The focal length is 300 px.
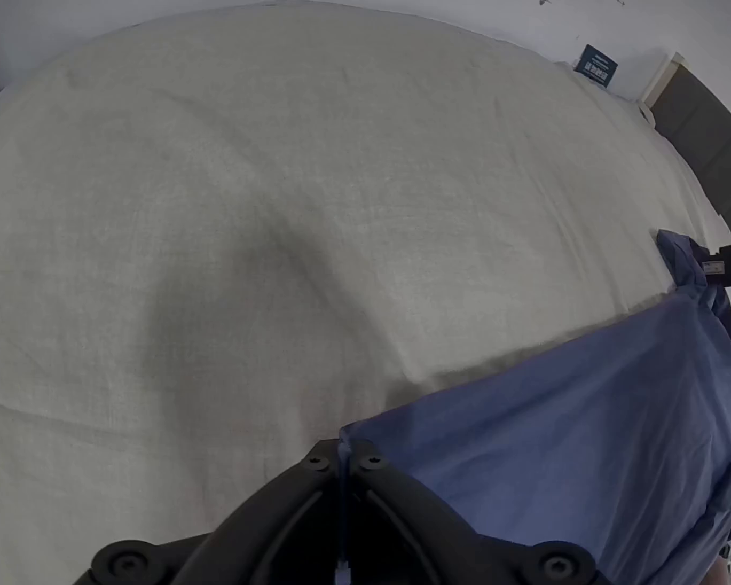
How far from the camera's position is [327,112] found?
22.5cm

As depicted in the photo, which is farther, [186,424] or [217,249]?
[217,249]

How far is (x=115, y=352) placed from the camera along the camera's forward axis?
0.394 ft

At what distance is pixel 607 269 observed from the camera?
0.216 meters

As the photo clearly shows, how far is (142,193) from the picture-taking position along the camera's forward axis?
0.529 ft

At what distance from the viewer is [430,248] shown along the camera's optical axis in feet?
0.592

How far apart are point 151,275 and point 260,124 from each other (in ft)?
0.469

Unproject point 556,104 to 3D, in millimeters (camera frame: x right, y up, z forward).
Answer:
(319, 310, 378)

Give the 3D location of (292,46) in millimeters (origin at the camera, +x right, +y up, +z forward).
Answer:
(-84, 313, 296)

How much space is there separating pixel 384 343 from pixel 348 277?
4.0cm

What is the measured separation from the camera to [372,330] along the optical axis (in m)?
0.152

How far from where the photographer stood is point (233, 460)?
11.4 cm

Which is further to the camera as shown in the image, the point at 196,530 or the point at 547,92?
the point at 547,92

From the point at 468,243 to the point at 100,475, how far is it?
251 mm

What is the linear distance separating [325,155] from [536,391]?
8.01 inches

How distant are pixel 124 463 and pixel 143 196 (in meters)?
0.164

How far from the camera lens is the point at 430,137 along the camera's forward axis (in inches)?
9.21

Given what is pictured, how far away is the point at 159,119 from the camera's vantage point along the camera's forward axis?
19.5cm

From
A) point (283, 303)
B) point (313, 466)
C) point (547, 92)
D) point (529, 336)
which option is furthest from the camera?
point (547, 92)

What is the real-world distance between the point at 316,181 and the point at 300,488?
17.2cm

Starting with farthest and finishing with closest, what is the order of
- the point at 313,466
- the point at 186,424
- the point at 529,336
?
the point at 529,336
the point at 186,424
the point at 313,466

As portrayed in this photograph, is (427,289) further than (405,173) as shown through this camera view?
No

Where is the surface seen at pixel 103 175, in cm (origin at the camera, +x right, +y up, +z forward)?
(-19.5, 9.4, 16.2)
